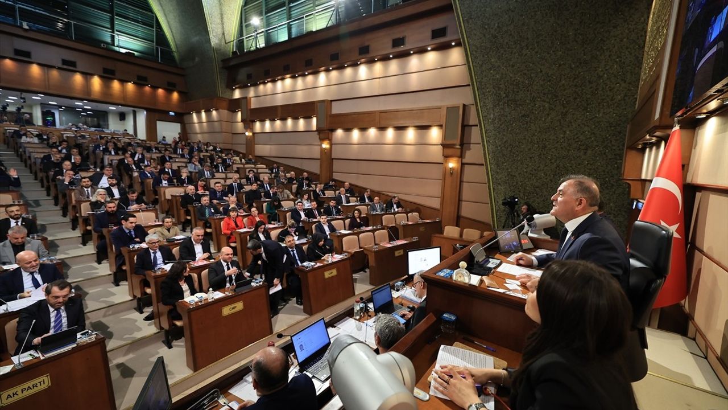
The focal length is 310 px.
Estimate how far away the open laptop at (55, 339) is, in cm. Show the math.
Edge pixels: (37, 348), (77, 335)
Real size across the view ≈ 34.0 cm
Apparent size = √((77 - 37)² + (348 - 335)²) = 42 px
Distance from the camera = focal length × real size / apparent size = 310 × 34.0 / 42 = 251.0 cm
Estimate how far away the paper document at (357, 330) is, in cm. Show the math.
Edge pixels: (335, 324), (374, 340)
Real size across the view ≈ 38.0 cm
Apparent size = √((374 - 335)² + (340 - 324)²) = 42 px
Distance from the camera = focal length × real size / apparent size = 310 × 38.0 / 42 = 280.5 cm
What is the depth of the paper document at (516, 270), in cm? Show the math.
Edge pixels: (499, 266), (540, 276)
Real size across the view ≈ 32.9 cm
Apparent size = √((540 - 499)² + (276 - 266)²) = 42 px
Distance from the camera = focal length × real size / apparent size = 310 × 32.9 / 42 = 242.8 cm
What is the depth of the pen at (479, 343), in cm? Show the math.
Edge pixels: (462, 337), (496, 351)
Real size across the view ≈ 19.8 cm
Apparent size = √((496 - 462)² + (351 - 337)²) = 37 px
Distance from the camera = focal length × real size / apparent size = 310 × 19.8 / 37 = 165.9 cm
